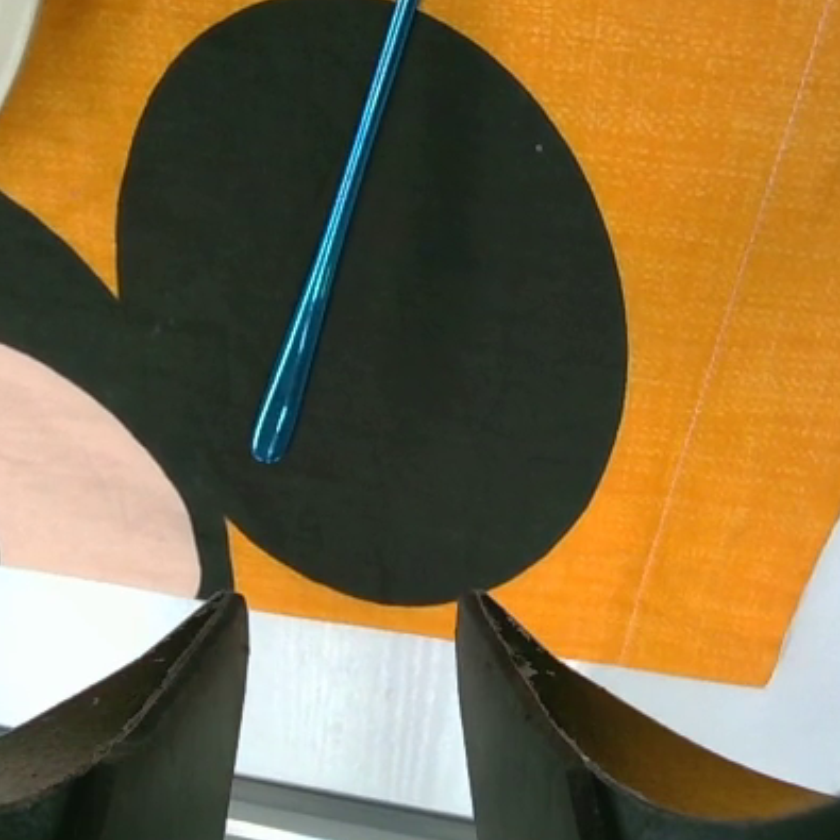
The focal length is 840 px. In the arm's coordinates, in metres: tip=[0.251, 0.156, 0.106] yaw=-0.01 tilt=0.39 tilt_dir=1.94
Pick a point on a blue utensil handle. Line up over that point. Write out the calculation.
Blue utensil handle: at (334, 226)
Spot straight below the gripper: (403, 400)
Gap right in the picture ≈ -0.018 m
Gap up in the picture ≈ 0.047 m
Picture right, in the arm's axes = (cos(yaw), sin(yaw)) = (cos(-0.01), sin(-0.01)) = (1.000, -0.010)
Picture up, in the arm's axes = (-sin(yaw), cos(yaw)) = (0.010, 1.000)
Move = gap right × picture right + gap up × picture up = -0.018 × (1.000, -0.010) + 0.047 × (0.010, 1.000) = (-0.018, 0.047) m
Target = tip + move = (0.251, 0.156) + (-0.018, 0.047) = (0.233, 0.203) m
Length of the move = √((-0.018)² + 0.047²) = 0.050 m
Lined up before the move (within 0.02 m)? 0.050 ≥ 0.02, so no
